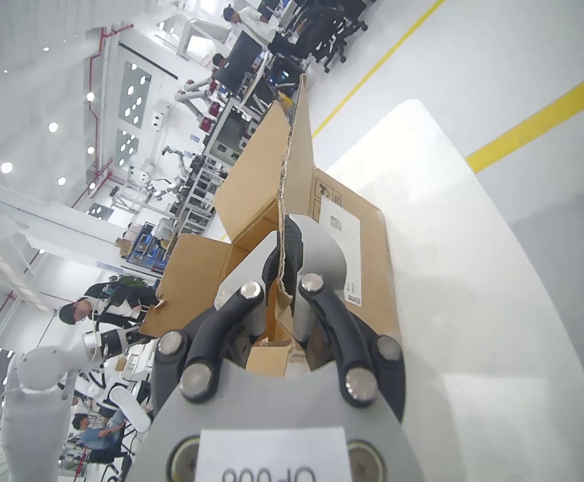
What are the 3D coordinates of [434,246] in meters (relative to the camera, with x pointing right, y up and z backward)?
(0.200, -0.014, -0.278)

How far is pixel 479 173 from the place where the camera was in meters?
0.811

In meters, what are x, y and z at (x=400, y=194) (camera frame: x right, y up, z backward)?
(0.199, 0.070, -0.361)

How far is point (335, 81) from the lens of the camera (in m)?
2.341

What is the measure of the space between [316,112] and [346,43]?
90.6 cm

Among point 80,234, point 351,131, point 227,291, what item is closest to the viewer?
point 227,291

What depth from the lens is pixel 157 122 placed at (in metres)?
5.142

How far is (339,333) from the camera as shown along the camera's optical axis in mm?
68

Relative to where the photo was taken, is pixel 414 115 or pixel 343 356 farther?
pixel 414 115

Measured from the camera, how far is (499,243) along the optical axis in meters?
0.215

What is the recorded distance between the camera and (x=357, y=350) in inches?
2.49

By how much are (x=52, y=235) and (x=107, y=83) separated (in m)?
3.465

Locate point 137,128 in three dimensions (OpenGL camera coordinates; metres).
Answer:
(-3.611, 2.666, -5.315)

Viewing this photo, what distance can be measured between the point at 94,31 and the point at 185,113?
2.007m

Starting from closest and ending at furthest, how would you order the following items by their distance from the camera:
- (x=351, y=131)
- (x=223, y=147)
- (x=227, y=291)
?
(x=227, y=291)
(x=351, y=131)
(x=223, y=147)

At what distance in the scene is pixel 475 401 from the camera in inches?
7.34

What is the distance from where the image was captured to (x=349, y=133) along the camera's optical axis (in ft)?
5.678

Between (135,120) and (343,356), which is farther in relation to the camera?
(135,120)

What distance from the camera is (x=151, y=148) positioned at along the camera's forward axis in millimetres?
5535

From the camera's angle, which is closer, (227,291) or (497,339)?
(227,291)

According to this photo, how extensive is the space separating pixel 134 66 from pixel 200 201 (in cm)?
338.6

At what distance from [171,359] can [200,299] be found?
395 mm

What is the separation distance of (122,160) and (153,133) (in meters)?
1.214
